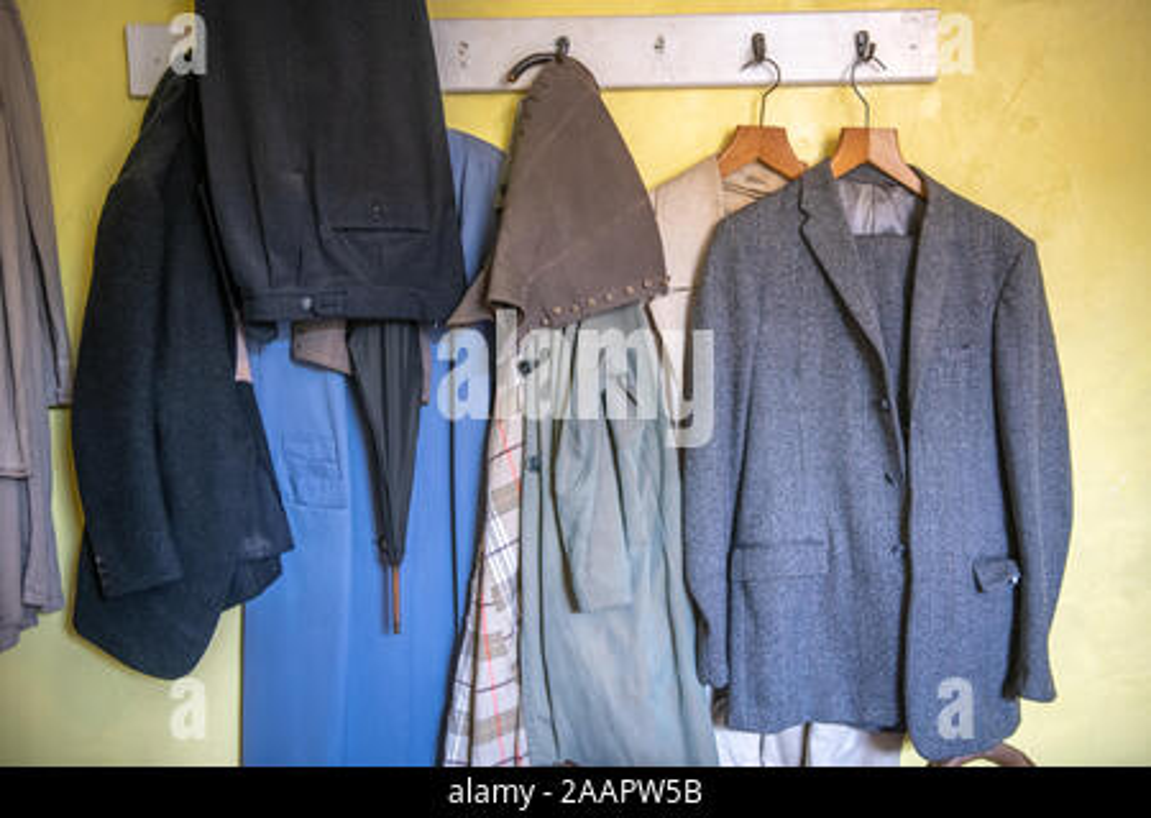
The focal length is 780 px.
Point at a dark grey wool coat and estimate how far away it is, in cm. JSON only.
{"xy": [876, 486], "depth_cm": 96.9}
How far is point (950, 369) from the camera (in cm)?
96.2
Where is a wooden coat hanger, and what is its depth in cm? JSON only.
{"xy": [873, 136], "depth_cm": 101.1}
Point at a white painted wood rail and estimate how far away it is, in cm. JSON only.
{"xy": [650, 47], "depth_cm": 105.4}
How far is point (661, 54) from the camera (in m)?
1.056
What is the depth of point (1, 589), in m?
0.973
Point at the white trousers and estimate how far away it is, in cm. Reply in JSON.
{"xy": [804, 745], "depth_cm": 108.2}
